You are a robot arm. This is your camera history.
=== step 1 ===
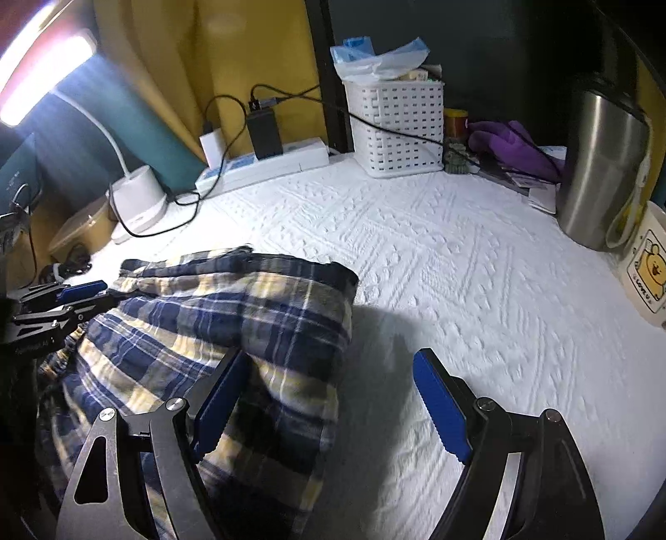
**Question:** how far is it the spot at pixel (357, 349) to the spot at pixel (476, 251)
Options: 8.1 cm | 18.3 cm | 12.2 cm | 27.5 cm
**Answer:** 12.2 cm

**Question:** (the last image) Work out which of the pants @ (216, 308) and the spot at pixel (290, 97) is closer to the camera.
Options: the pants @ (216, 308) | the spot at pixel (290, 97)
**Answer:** the pants @ (216, 308)

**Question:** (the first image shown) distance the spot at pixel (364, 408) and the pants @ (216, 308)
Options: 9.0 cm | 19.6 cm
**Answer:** 9.0 cm

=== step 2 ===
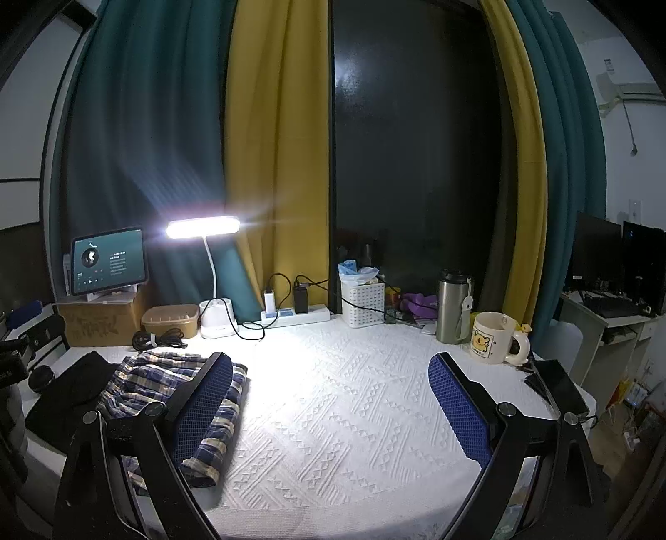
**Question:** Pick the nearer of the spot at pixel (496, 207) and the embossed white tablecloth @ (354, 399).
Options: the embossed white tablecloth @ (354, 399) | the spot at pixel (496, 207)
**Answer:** the embossed white tablecloth @ (354, 399)

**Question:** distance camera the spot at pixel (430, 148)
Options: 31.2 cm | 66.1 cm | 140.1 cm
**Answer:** 66.1 cm

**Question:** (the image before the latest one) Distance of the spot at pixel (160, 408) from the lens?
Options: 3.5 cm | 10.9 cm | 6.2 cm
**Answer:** 6.2 cm

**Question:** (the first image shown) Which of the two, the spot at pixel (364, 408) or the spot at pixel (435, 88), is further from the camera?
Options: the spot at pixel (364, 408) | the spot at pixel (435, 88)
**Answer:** the spot at pixel (435, 88)

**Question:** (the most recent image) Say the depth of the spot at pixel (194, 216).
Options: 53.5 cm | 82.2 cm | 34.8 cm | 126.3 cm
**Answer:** 53.5 cm

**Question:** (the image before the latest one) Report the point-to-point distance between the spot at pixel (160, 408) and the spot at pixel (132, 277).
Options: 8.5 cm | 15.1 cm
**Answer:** 15.1 cm

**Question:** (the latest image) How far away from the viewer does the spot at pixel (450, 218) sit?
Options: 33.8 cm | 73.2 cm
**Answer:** 73.2 cm

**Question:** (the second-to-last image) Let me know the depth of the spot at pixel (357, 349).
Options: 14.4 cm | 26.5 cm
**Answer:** 14.4 cm

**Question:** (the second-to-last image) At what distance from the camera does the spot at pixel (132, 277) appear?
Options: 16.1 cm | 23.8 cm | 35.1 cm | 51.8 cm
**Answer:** 16.1 cm

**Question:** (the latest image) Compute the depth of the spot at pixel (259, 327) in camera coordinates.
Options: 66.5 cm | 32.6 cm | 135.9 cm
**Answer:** 66.5 cm

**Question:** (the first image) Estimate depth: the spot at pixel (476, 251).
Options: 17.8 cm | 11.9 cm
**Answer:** 17.8 cm

